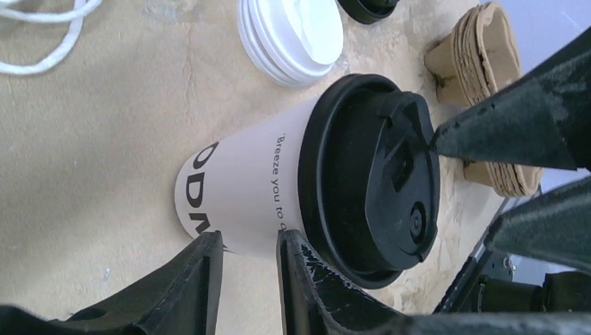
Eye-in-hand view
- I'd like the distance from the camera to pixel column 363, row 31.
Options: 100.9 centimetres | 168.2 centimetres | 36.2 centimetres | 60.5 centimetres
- 36.2 centimetres
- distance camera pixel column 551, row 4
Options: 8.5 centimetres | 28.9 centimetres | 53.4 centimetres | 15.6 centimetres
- 53.4 centimetres
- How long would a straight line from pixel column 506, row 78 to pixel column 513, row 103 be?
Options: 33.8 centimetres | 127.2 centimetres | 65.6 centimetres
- 33.8 centimetres
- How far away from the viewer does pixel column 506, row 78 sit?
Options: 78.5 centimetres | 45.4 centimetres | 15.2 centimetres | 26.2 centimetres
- 45.4 centimetres
